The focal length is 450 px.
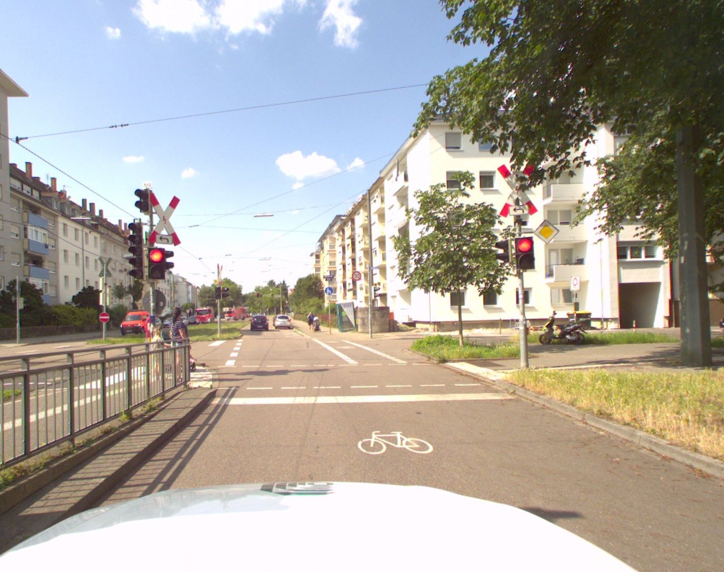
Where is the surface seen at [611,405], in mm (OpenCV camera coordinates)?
(3184, 1566, 6391)

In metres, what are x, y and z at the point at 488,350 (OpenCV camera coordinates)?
(3.84, 2.05, 14.81)

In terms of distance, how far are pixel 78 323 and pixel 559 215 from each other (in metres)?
42.9

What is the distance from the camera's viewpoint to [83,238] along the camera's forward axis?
55.5 metres

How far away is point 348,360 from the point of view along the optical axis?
14295mm

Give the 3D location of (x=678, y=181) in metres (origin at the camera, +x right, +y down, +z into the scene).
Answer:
(6.51, -2.14, 10.82)

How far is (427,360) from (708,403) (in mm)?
8120

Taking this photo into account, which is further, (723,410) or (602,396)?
(602,396)

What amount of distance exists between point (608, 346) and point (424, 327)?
1797 cm

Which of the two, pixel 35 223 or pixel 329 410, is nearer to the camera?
pixel 329 410

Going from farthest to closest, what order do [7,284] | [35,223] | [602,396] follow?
[35,223], [7,284], [602,396]

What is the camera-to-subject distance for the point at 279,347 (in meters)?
20.0

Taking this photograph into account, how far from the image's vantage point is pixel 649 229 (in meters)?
17.6

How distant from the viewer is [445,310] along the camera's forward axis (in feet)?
108

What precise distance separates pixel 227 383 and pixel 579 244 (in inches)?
1259

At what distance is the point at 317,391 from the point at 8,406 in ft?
18.3

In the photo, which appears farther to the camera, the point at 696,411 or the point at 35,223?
the point at 35,223

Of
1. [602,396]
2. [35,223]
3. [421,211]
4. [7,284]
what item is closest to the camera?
[602,396]

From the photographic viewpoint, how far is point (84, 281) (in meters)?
55.1

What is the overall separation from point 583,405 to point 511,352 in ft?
24.4

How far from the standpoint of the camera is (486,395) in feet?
26.3

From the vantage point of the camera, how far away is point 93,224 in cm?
6279

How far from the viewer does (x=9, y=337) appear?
28.9 m
